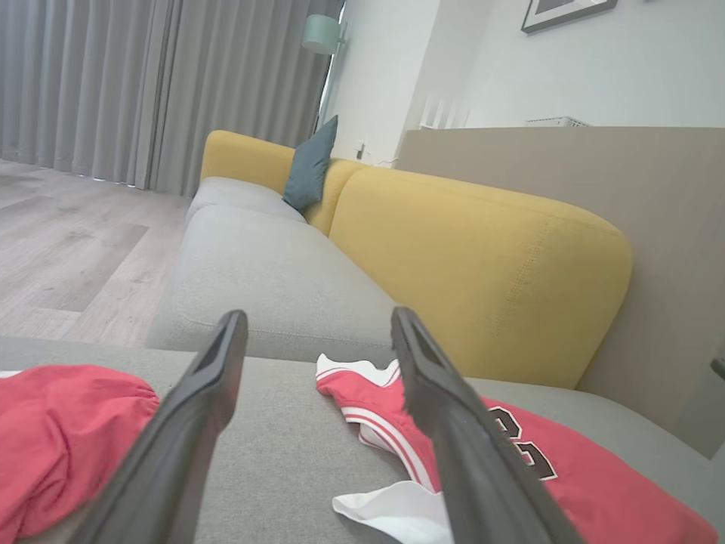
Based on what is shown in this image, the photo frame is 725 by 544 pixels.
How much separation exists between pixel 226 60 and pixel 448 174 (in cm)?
272.1

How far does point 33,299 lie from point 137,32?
2.90 m

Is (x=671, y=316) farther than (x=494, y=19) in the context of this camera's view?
No

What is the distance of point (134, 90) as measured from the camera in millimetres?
2978

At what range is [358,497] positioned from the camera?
0.28m

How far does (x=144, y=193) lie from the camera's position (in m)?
2.97

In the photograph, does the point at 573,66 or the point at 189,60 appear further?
the point at 189,60

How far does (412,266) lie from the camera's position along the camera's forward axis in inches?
39.95

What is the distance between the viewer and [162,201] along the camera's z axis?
2886 mm

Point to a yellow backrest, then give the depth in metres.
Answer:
(474, 258), 0.810 metres

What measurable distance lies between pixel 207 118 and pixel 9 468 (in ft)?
11.96

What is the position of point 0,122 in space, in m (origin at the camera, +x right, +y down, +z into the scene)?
(-2.991, -1.258, 2.669)

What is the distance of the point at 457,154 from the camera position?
1.51 metres

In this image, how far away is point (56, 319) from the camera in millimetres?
977

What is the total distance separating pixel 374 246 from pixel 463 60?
1261 mm

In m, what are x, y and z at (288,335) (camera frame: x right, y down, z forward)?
(-0.130, 0.112, 0.638)

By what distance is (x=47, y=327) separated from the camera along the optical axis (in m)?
0.92

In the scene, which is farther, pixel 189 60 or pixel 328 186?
pixel 189 60
